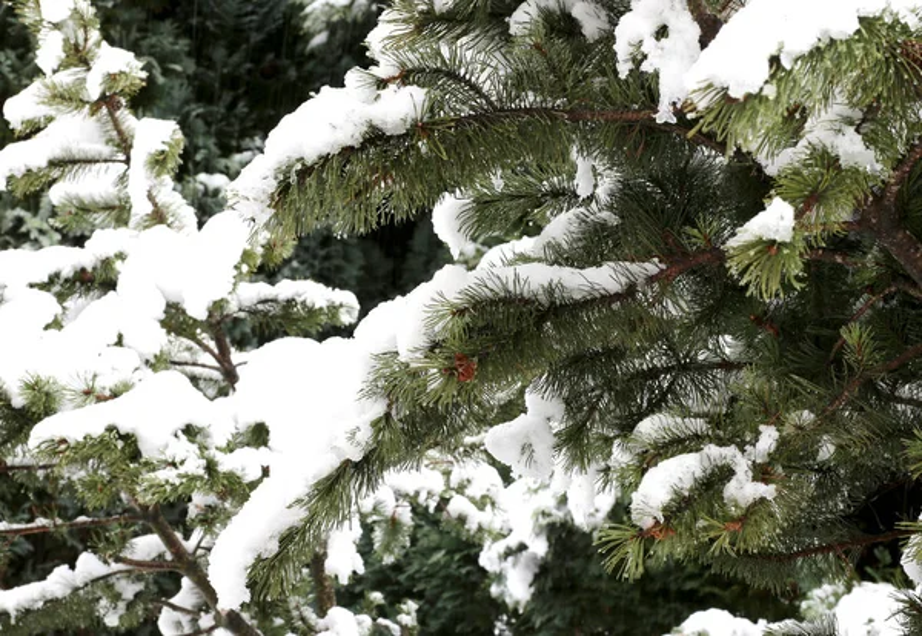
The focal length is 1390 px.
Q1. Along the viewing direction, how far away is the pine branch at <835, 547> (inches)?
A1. Maybe 70.0 inches.

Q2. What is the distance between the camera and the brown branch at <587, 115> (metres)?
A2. I'd say 1.579 metres.

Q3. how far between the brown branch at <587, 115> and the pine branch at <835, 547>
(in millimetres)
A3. The distance is about 652 millimetres.

